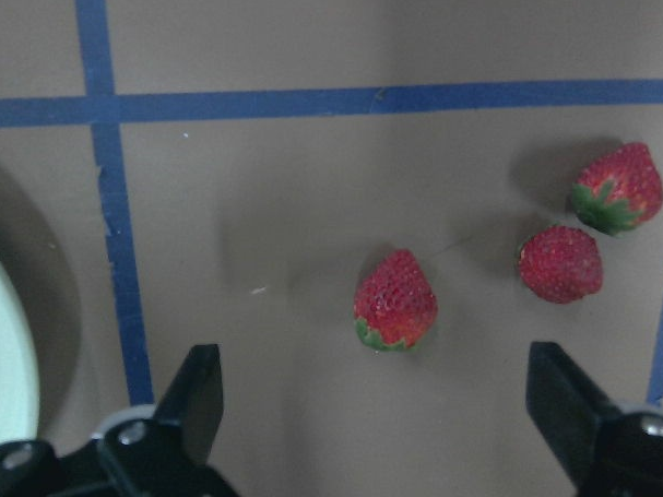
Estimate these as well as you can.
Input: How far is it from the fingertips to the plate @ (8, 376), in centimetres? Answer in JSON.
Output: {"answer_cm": 13.3}
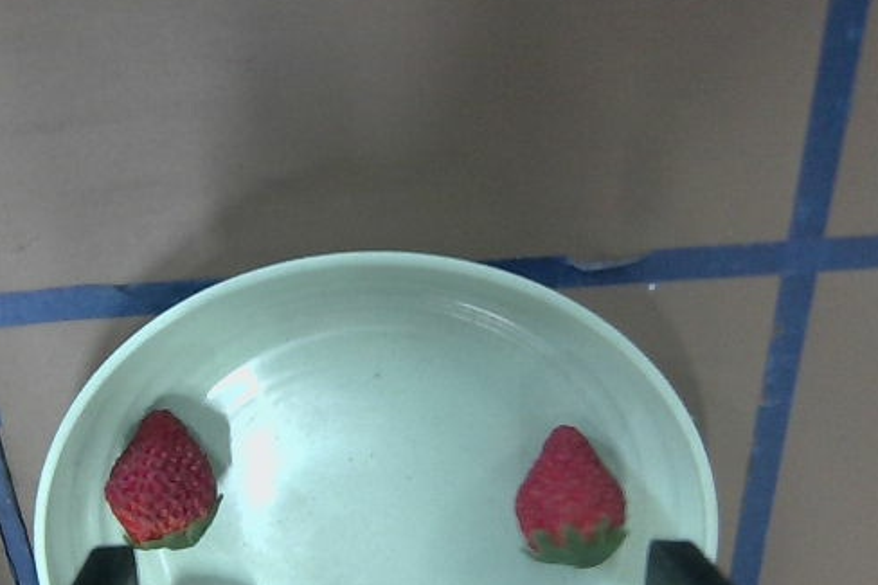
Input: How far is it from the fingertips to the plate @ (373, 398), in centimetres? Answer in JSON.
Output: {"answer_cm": 8.5}
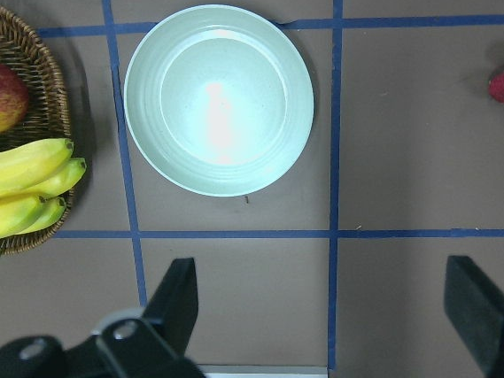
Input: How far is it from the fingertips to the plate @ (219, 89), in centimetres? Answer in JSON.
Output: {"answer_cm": 31.7}
